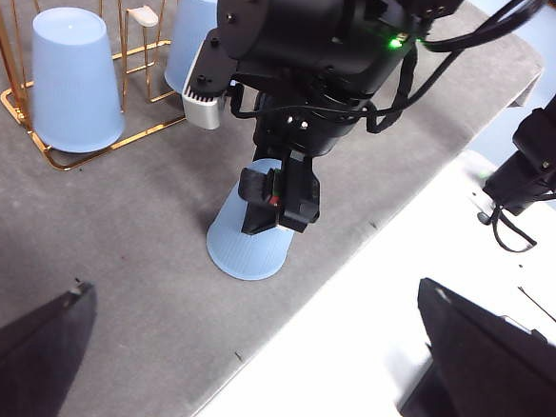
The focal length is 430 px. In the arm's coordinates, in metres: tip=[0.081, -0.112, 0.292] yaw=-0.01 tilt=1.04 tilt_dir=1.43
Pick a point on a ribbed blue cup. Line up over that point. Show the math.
Ribbed blue cup: pixel (76, 116)
Going straight down, the gripper lands: below the picture
Error right in the picture ≈ -0.127 m
Error up in the picture ≈ 0.236 m
Picture right, in the arm's axes = (cos(yaw), sin(yaw)) = (cos(-0.01), sin(-0.01)) = (1.000, -0.010)
Picture up, in the arm's axes = (-sin(yaw), cos(yaw)) = (0.010, 1.000)
Move = error right * picture right + error up * picture up = -0.127 * (1.000, -0.010) + 0.236 * (0.010, 1.000) = (-0.125, 0.237) m
Target = tip + move = (0.081, -0.112) + (-0.125, 0.237) = (-0.044, 0.125) m
Distance to move = sqrt((-0.125)^2 + 0.237^2) = 0.268 m
Lined up to begin with (within 0.02 m)? 0.268 >= 0.02, so no
